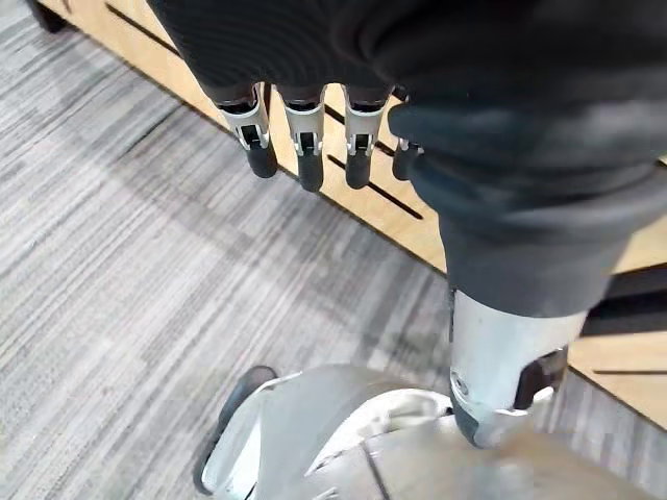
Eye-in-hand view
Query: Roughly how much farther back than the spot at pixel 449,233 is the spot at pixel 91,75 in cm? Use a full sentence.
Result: Taking the spot at pixel 449,233 as the reference, the spot at pixel 91,75 is farther away by 55.9 cm.
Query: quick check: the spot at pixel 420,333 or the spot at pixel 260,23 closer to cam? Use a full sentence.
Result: Measured from the camera, the closer of the spot at pixel 420,333 and the spot at pixel 260,23 is the spot at pixel 260,23.
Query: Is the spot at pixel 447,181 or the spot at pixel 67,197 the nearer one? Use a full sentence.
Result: From the camera's viewpoint, the closer of the spot at pixel 447,181 and the spot at pixel 67,197 is the spot at pixel 447,181.
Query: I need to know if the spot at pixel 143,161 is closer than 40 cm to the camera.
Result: nope
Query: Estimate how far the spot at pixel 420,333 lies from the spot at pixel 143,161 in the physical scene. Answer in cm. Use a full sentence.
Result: The estimated distance from the spot at pixel 420,333 to the spot at pixel 143,161 is 65.0 cm.
